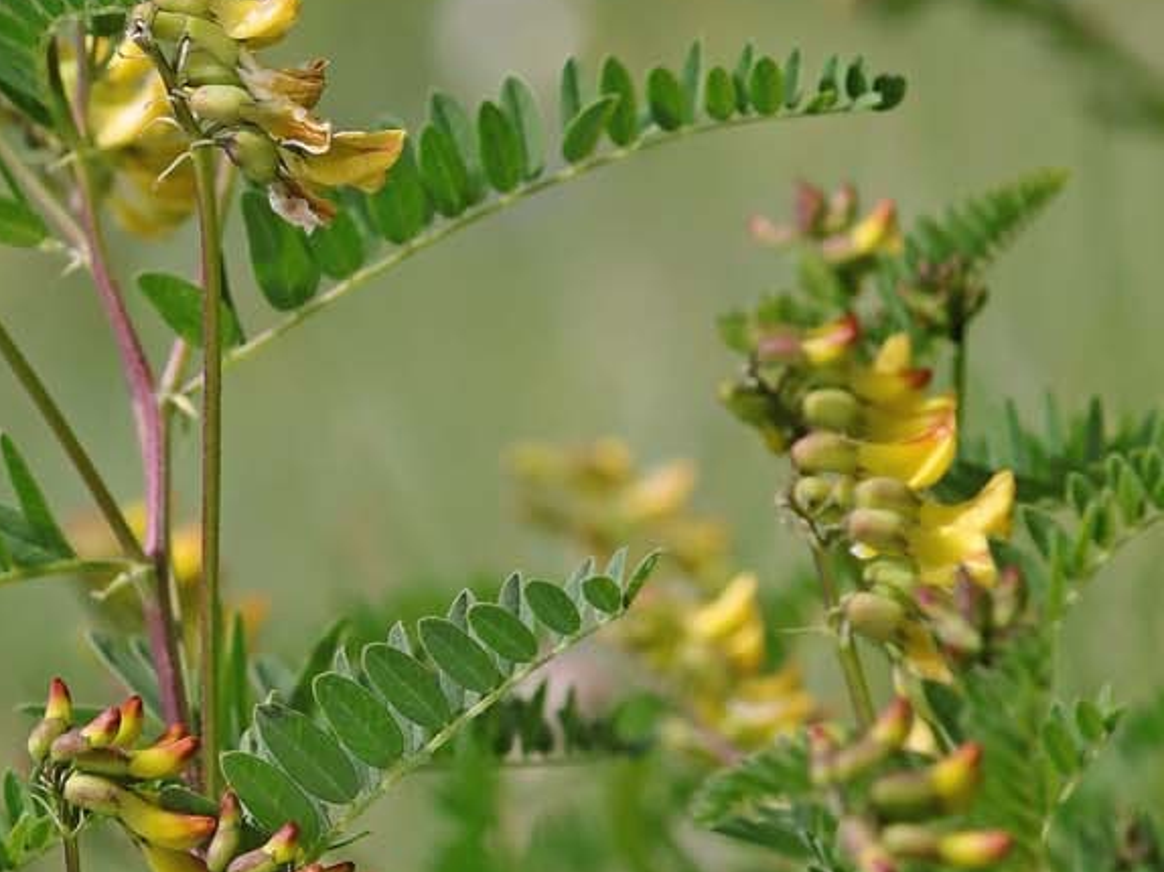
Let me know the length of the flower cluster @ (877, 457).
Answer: 5.4 cm
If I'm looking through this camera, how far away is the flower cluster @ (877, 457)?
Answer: 51.7 cm
